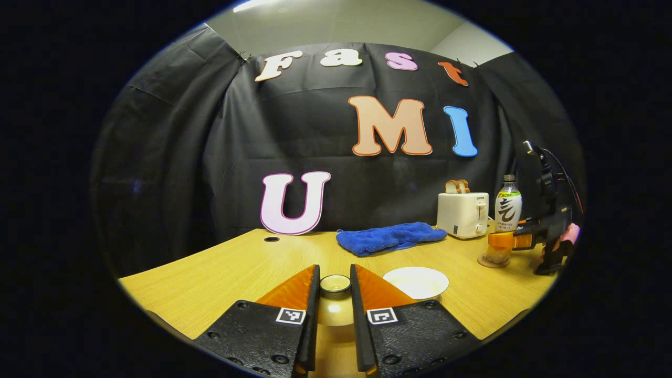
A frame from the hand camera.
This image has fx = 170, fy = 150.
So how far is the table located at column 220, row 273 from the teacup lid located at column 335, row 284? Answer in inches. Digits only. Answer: 10.8
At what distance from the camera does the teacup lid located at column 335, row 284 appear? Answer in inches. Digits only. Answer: 4.6
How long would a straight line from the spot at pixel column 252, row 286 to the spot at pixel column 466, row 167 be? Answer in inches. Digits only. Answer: 35.4
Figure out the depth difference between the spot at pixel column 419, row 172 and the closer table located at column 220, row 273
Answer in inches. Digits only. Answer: 15.4
